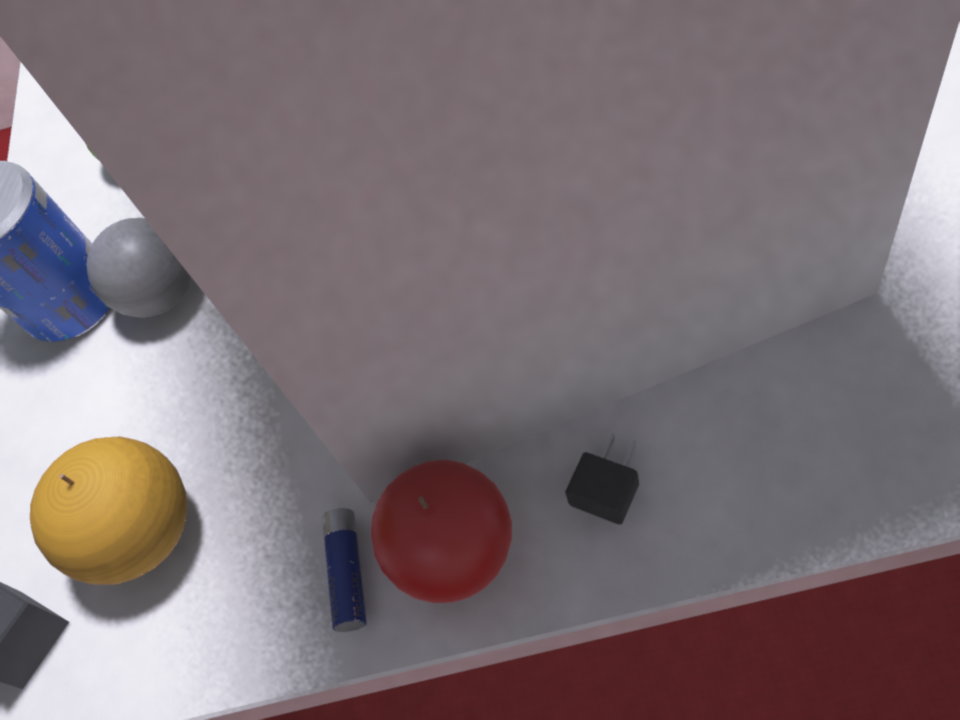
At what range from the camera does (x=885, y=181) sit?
44.9 centimetres

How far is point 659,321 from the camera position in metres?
0.482

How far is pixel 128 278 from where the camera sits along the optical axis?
588 mm

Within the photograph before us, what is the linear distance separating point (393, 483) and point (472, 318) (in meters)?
0.105

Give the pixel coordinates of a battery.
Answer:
(343, 570)

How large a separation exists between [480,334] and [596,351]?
0.078m

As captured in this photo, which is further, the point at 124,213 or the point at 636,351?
the point at 124,213

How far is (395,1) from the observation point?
0.281 metres

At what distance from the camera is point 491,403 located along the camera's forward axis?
0.491 m

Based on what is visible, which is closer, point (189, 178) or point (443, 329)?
point (189, 178)

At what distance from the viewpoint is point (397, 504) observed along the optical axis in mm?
459

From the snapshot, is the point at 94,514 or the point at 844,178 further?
the point at 94,514

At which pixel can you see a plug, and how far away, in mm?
(603, 485), 490 mm

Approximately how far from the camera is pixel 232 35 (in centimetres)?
27.1

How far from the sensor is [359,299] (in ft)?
1.268

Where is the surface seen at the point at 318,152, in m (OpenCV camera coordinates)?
(-0.056, -0.071, 0.317)

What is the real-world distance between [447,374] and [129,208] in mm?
371

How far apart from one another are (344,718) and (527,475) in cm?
93.8

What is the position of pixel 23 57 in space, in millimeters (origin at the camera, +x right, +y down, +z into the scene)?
(-127, -84, 255)
